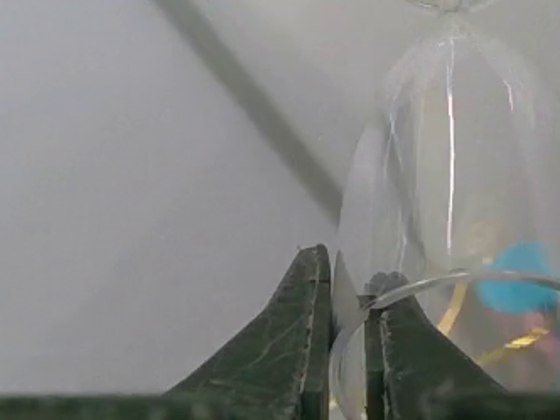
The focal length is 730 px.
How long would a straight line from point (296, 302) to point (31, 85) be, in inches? roughly 31.5 in
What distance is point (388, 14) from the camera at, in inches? roughly 32.3 in
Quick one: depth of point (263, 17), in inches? roughly 36.6 in
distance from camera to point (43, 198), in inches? roughly 33.2 in
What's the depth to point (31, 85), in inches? roughly 33.5 in
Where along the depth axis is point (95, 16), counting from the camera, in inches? roughly 35.8 in
